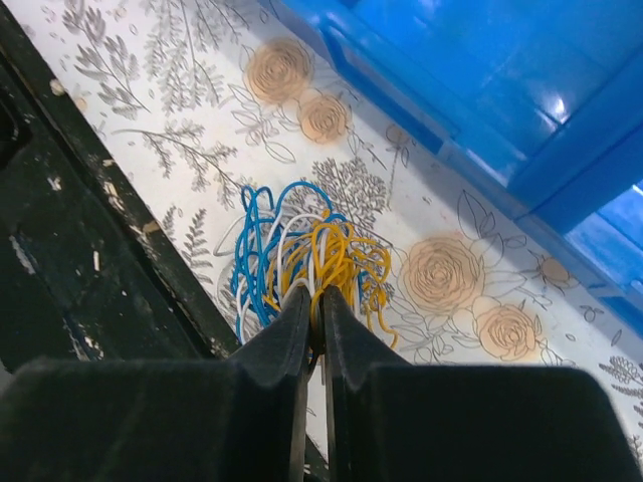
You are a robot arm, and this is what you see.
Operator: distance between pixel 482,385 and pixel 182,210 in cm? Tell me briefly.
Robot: 22.7 cm or so.
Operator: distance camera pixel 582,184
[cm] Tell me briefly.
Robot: Close to 12.3 cm.
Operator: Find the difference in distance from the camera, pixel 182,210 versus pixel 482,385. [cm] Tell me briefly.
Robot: About 20.3 cm further away.
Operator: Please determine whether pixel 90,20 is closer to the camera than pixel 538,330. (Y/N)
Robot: N.
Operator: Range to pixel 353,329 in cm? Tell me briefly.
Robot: Estimated at 9.8 cm.
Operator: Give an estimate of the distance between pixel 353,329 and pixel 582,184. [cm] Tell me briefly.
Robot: Best guess: 8.8 cm.
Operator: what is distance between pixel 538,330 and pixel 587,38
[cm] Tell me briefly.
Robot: Looks like 14.4 cm.
